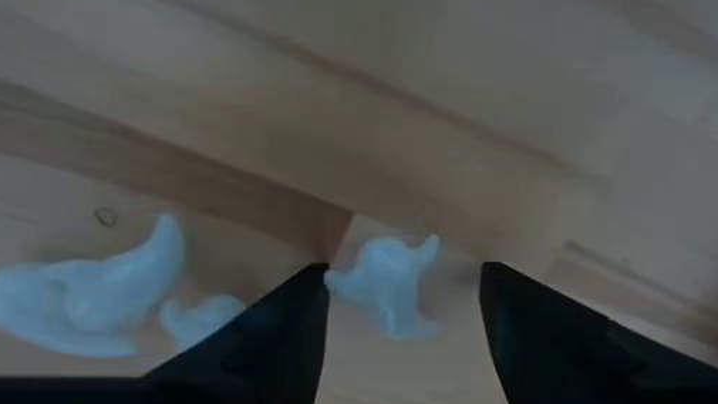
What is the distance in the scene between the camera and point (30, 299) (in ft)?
0.329

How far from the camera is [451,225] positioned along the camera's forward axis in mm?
101

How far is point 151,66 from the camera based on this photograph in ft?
0.278

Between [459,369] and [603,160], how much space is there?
6.1cm

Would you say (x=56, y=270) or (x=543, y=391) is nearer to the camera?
(x=543, y=391)

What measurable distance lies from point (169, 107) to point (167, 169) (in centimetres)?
1.3

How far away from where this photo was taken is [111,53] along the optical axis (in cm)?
8.4

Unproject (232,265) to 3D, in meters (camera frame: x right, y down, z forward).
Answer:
(-0.028, 0.014, 0.102)

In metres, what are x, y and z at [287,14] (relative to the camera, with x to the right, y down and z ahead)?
(-0.013, -0.034, 0.083)

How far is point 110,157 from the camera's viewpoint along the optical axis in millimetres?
91

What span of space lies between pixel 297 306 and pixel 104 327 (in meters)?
0.054

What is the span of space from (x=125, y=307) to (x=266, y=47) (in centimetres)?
6.5

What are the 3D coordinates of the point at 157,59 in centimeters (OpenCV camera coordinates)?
(-3.7, -2.6, 8.4)

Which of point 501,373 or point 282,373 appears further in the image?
point 501,373

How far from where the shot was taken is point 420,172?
0.314ft

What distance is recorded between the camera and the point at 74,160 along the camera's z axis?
91 mm

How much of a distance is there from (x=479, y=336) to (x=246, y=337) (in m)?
0.066

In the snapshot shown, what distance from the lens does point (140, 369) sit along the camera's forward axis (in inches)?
4.40

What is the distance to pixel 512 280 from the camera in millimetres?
95
